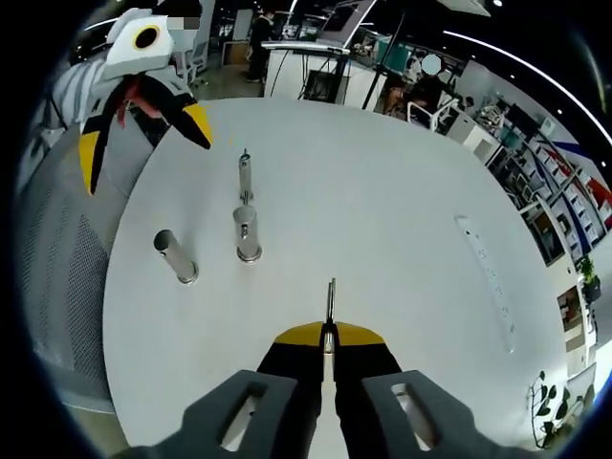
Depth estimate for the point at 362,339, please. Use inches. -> 3.3
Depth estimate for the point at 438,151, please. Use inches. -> 20.6
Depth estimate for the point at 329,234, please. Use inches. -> 9.6
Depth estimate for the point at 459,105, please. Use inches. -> 101.1
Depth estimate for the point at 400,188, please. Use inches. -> 13.2
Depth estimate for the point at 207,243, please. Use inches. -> 7.8
